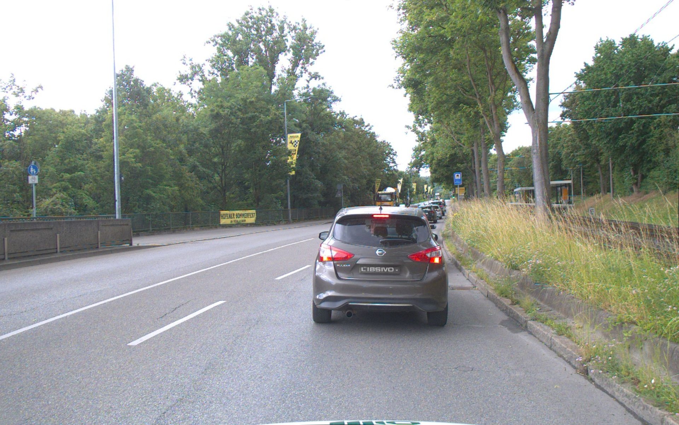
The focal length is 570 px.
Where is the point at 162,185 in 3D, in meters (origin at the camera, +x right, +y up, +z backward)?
(-11.41, 1.43, -35.60)

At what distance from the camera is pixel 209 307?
861 centimetres

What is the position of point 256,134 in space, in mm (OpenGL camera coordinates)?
(-7233, 5815, -46751)

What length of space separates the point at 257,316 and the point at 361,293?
1.87m

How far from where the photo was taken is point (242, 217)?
42.7 m

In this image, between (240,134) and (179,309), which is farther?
(240,134)

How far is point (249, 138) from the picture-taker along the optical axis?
152 feet

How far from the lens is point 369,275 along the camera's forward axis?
7048mm

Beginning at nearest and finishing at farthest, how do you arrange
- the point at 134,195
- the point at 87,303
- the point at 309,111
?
the point at 87,303 → the point at 134,195 → the point at 309,111

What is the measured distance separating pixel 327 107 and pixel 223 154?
77.4 feet

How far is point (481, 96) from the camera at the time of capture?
26806 millimetres

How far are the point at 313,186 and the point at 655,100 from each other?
2966 cm

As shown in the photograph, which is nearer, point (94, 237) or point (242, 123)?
point (94, 237)

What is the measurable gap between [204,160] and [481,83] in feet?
91.6

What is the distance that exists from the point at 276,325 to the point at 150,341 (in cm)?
163

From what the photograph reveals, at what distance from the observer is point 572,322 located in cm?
669

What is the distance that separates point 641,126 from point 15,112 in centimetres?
4165

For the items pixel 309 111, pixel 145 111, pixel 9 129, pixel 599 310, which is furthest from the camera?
pixel 309 111

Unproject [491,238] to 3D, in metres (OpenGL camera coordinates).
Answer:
(3.06, -0.58, -11.96)

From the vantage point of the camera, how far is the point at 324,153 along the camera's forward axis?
60.7 meters

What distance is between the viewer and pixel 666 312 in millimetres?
5081

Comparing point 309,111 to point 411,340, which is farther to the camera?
point 309,111

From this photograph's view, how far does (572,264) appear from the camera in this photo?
24.4 feet
